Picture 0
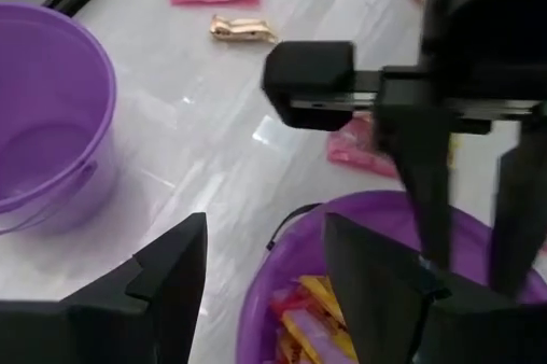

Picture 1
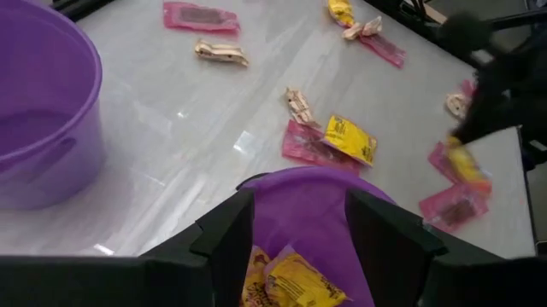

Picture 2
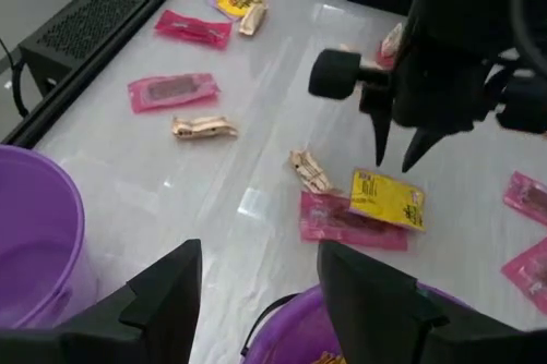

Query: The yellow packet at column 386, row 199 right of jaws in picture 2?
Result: yes
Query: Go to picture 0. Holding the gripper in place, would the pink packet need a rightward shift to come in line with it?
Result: no
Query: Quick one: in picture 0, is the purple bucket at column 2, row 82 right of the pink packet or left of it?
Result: left
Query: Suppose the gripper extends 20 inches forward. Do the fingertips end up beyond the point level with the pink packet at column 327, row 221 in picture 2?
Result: yes
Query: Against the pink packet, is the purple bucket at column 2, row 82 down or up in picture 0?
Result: up
